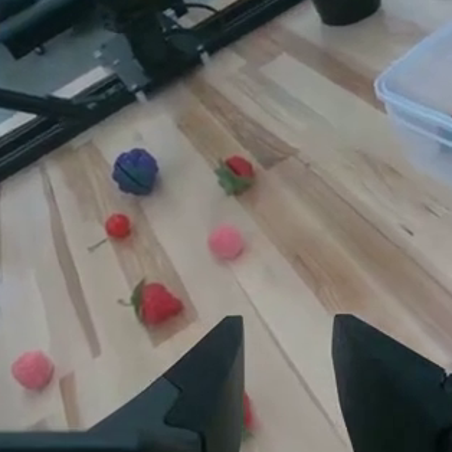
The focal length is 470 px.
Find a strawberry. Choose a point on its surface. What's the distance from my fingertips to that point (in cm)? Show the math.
Where the fingertips would meet: at (290, 331), depth ~ 10.9 cm
Strawberry: at (159, 305), depth ~ 39.4 cm
Ahead = object depth - fingertip depth = 39.4 - 10.9 = 28.5 cm
Right of the fingertips ~ -8.3 cm
Down from the fingertips ~ 2.7 cm
Total distance = sqrt(ahead**2 + right**2 + down**2) = sqrt(28.5**2 + (-8.3)**2 + 2.7**2) = 29.8 cm
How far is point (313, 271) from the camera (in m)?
0.388
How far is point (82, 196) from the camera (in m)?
0.569
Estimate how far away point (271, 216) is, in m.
0.443
